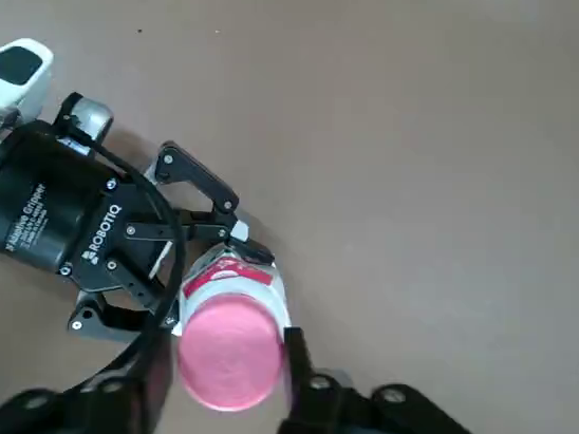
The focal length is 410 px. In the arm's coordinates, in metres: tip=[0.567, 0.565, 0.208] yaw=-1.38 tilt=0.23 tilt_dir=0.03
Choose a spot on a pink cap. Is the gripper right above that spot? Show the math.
Pink cap: at (230, 355)
Going straight down, the gripper lands at: (228, 343)
Gap right in the picture ≈ 0.001 m
Gap up in the picture ≈ -0.003 m
Picture right, in the arm's axes = (cos(yaw), sin(yaw)) = (cos(-1.38), sin(-1.38)) = (0.190, -0.982)
Picture up, in the arm's axes = (-sin(yaw), cos(yaw)) = (0.982, 0.190)
Move = gap right * picture right + gap up * picture up = 0.001 * (0.190, -0.982) + (-0.003) * (0.982, 0.190) = (-0.003, -0.002) m
New position = tip + move = (0.567, 0.565) + (-0.003, -0.002) = (0.564, 0.563) m
Distance to move = sqrt((-0.003)^2 + (-0.002)^2) = 0.004 m
Lined up (within 0.02 m)? 0.004 < 0.02, so yes
